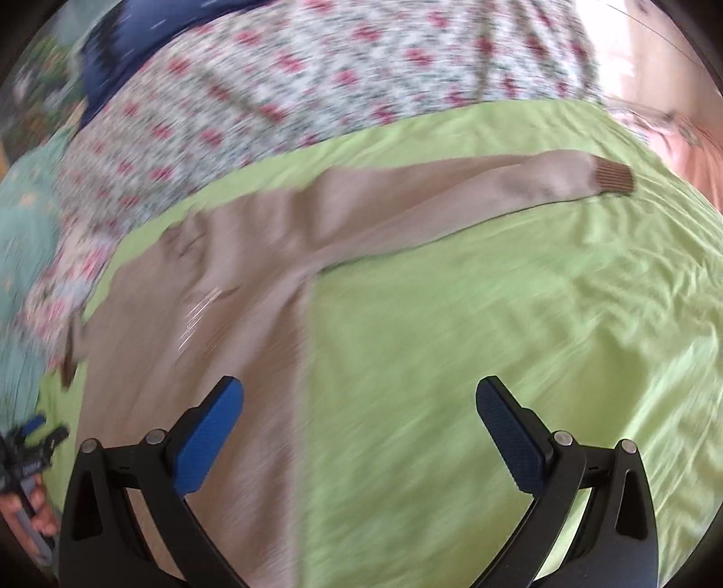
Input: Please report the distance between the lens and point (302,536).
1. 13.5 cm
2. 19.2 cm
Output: 1
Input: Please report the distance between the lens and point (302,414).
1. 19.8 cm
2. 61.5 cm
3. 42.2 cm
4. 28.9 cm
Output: 1
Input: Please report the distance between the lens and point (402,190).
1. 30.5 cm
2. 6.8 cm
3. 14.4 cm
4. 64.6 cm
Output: 1
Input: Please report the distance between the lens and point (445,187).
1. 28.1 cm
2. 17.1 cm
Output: 1
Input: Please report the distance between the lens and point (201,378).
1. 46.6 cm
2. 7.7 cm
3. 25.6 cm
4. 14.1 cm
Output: 3
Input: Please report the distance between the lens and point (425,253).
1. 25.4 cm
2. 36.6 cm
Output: 1
